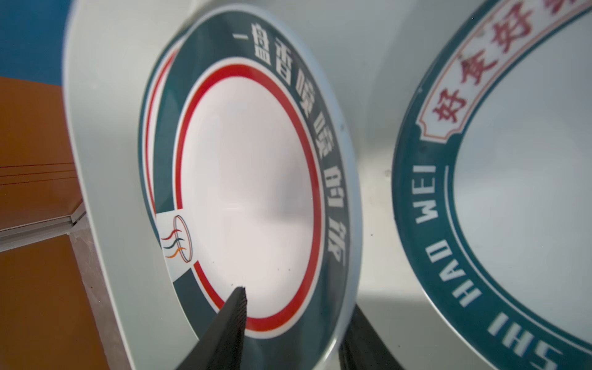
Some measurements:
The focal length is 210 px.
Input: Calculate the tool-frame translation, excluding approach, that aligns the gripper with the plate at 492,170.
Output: 9.7 centimetres to the right, 4.7 centimetres up
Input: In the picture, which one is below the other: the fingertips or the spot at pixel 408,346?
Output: the spot at pixel 408,346
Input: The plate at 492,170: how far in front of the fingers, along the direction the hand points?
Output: 2.6 centimetres
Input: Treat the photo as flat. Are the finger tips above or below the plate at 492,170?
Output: below
